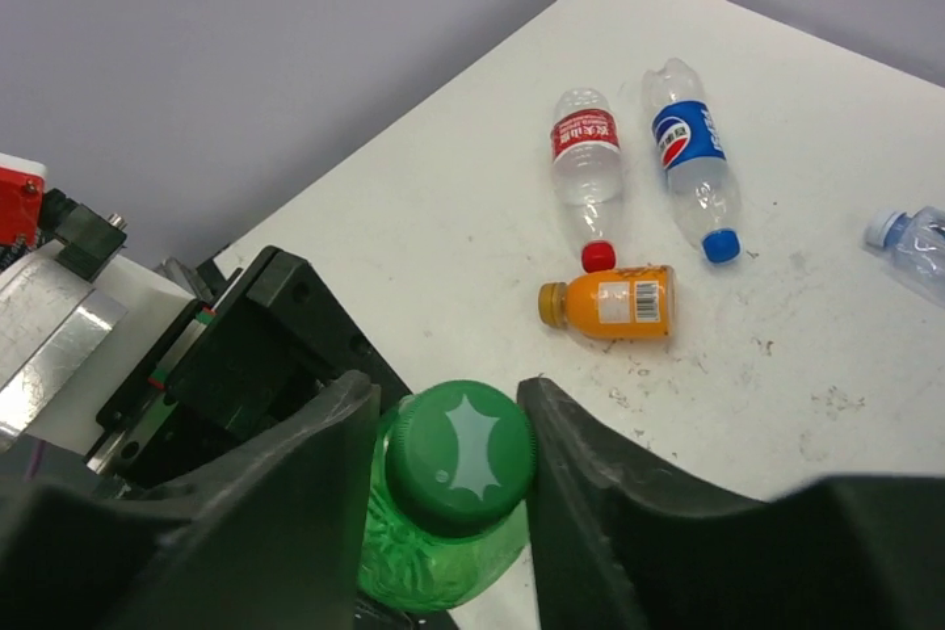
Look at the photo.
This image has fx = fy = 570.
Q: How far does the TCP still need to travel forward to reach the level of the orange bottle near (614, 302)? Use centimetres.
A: 23.7
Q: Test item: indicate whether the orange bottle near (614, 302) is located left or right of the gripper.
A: right
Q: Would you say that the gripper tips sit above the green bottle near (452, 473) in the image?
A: yes
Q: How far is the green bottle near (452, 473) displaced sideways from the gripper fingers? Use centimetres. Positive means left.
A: -0.2
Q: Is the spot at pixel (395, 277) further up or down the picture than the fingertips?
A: up
